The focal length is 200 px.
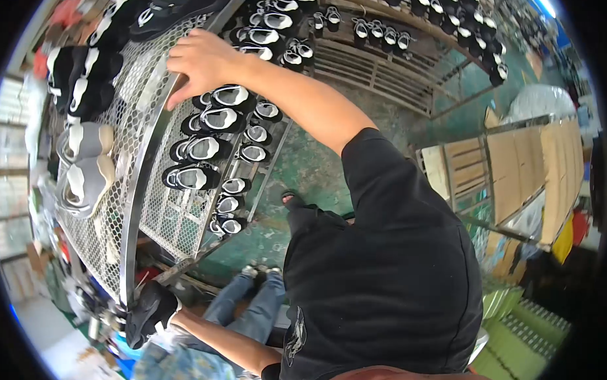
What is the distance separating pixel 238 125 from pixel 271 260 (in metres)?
1.212

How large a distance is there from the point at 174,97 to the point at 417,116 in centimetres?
162.4

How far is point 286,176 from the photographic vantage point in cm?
150.3

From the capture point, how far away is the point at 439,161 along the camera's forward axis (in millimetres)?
1333

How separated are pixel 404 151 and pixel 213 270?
187.1 cm

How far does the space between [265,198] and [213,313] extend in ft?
2.884

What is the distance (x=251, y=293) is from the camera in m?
1.290

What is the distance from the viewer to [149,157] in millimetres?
262

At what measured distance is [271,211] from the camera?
148.4cm

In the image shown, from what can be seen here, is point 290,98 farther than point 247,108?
No

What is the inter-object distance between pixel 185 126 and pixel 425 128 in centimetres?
168.8

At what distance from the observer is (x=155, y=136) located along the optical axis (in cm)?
25.7

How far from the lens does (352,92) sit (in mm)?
1414

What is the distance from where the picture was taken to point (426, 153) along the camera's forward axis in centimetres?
132.6

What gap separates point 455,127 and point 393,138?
0.680m

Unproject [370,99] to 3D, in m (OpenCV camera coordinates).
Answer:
(0.532, -0.701, 1.412)

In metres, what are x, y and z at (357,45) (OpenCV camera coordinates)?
(0.310, -0.799, 0.888)

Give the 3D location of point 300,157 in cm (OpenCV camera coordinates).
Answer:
(-2.1, -23.0, 144.6)

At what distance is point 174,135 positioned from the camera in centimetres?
61.9

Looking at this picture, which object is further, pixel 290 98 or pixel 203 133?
pixel 203 133
